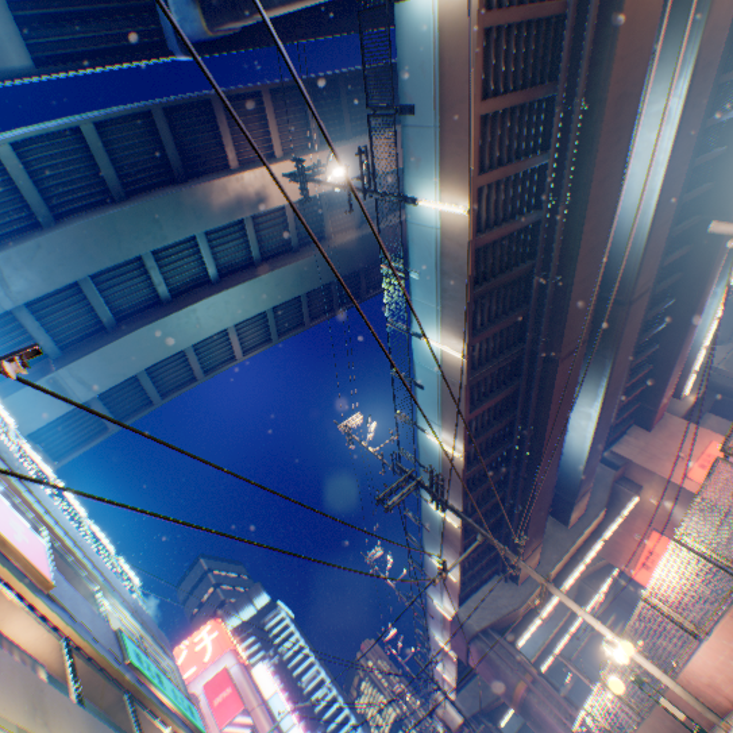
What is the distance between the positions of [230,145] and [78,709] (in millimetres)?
22206

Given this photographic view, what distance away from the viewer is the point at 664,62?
14.4m

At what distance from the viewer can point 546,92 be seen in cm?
1177

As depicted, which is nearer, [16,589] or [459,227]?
[16,589]

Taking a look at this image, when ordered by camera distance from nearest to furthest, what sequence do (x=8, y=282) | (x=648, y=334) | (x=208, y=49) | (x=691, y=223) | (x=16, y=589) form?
(x=16, y=589)
(x=8, y=282)
(x=208, y=49)
(x=691, y=223)
(x=648, y=334)

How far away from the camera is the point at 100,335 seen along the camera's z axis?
20795 millimetres

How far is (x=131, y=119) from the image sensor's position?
60.4 feet

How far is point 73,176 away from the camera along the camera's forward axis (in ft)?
58.3

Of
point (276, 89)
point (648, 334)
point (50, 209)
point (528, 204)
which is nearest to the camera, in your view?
point (528, 204)

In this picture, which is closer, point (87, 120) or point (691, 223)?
point (87, 120)

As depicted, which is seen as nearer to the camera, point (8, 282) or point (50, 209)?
point (8, 282)

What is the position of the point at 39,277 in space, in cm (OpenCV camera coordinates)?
(-1361, -374, 1704)

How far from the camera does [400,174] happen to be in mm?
29682

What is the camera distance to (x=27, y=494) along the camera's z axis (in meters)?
9.32

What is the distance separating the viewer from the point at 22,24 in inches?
619

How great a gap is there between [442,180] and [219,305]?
14889 millimetres

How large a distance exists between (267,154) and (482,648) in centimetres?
2939

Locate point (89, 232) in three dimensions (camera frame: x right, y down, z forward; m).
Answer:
(-11.84, -5.74, 17.57)

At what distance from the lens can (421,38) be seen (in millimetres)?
10584

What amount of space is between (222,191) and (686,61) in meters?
18.5

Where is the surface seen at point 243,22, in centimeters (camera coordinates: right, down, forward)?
(-439, -1224, 1469)

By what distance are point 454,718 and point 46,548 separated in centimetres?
2349

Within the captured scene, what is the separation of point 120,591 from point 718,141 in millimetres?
33025
